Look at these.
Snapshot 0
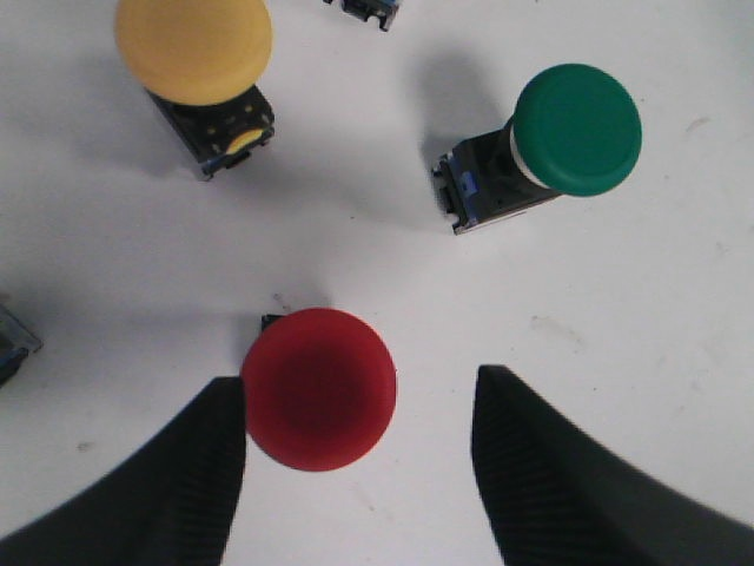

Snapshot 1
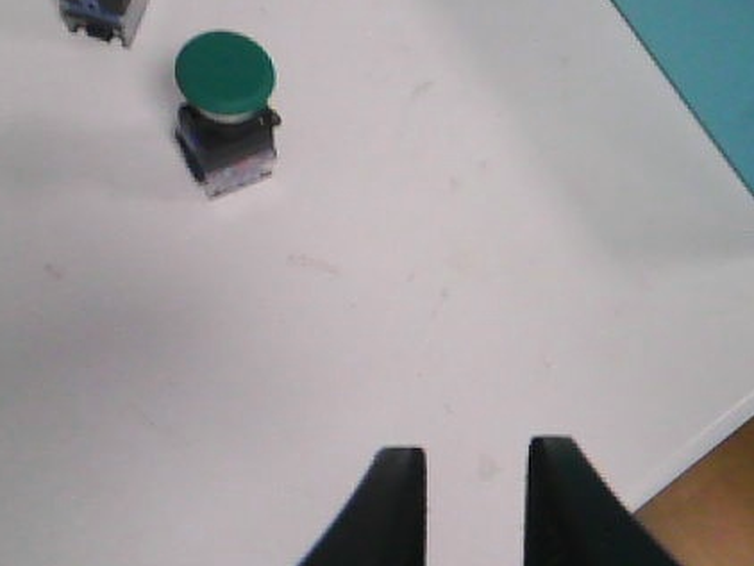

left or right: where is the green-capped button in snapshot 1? left
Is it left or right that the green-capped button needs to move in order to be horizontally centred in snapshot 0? left
